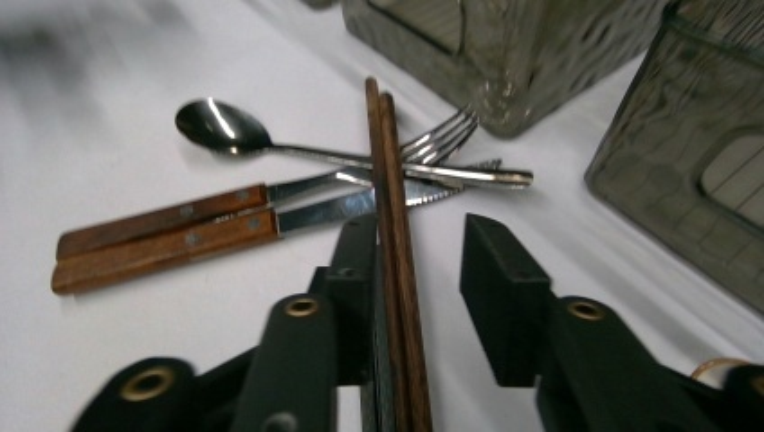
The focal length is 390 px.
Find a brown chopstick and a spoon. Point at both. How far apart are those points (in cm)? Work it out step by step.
Brown chopstick: pixel (402, 303), depth ~ 14.3 cm
Spoon: pixel (213, 123), depth ~ 20.8 cm
Difference in the image plane ~ 12.7 cm
Depth difference = 20.8 - 14.3 = 6.5 cm
Total distance = sqrt(difference in the image plane**2 + depth difference**2) = sqrt(12.7**2 + 6.5**2) = 14.3 cm
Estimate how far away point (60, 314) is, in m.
0.17
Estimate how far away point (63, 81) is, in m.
0.27
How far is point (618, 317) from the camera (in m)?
0.07
